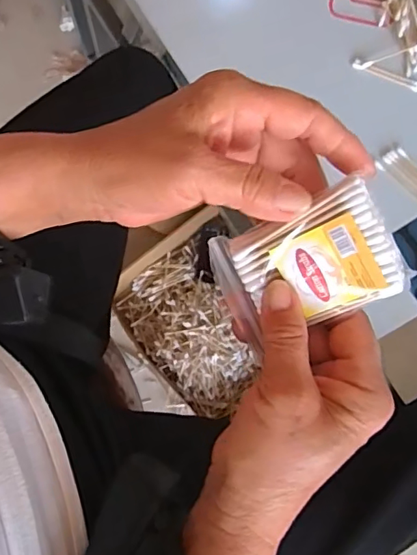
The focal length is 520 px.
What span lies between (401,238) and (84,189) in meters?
0.349

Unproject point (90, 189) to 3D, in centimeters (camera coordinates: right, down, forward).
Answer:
(-5.5, -4.1, 23.9)

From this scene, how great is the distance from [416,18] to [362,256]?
0.422 m

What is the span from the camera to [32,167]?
9.43 inches

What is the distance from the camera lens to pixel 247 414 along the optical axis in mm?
241

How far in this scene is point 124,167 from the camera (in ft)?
0.744

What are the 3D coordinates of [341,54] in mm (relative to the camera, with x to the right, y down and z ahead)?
(138, -234, 541)

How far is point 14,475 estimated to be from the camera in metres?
0.264

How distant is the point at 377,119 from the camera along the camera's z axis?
0.519 metres

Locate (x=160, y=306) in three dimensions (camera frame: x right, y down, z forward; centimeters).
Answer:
(-8.4, 4.9, 89.7)

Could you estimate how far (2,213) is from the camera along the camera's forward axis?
0.251 m

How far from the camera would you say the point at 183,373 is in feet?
2.783

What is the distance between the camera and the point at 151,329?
88.7 cm

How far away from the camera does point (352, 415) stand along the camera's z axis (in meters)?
0.237

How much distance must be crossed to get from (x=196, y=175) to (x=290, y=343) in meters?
0.089
